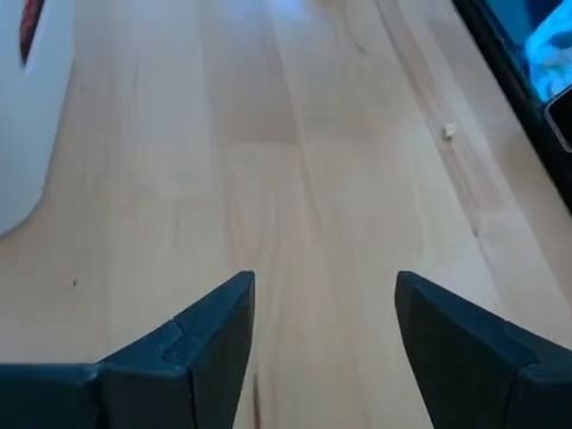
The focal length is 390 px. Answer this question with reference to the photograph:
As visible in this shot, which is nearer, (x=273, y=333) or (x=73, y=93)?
(x=273, y=333)

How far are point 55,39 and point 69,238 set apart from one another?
0.077 metres

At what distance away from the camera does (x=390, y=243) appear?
0.195 metres

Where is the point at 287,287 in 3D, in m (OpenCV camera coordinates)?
(0.001, 0.032, 0.166)

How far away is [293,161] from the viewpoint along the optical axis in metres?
0.201

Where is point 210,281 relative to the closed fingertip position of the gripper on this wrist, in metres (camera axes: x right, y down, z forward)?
(-0.041, 0.007, 0.047)

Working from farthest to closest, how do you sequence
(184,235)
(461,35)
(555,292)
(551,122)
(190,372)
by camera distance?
1. (461,35)
2. (551,122)
3. (555,292)
4. (184,235)
5. (190,372)

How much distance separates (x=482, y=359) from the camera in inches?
2.57

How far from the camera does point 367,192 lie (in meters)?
0.207

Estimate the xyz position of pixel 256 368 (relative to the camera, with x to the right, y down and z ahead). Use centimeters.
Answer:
(-1.1, 5.9, 14.6)

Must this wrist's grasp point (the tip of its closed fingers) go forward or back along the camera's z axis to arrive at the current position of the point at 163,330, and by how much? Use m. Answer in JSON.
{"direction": "back", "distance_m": 0.040}

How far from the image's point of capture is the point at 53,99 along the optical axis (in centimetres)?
15.5

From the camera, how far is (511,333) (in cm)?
6.8

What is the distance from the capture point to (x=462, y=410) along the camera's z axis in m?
0.071

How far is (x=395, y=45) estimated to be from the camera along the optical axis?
0.937ft

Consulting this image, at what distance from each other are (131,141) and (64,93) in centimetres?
3.8

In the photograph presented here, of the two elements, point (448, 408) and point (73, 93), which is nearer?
point (448, 408)

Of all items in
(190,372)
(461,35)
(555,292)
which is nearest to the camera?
(190,372)

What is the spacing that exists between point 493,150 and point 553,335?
124 mm

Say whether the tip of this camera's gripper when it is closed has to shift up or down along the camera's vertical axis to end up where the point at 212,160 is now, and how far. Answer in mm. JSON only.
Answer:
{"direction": "up", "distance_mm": 46}

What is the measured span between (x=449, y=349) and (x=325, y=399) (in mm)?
87

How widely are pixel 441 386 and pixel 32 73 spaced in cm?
14.7

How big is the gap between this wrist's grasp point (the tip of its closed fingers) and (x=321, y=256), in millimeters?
70

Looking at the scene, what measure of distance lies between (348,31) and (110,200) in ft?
0.677

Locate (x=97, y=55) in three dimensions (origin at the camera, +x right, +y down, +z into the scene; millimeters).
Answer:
(-95, -80, 194)

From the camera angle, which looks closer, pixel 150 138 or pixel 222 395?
pixel 222 395

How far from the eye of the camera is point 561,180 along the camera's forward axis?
0.882 ft
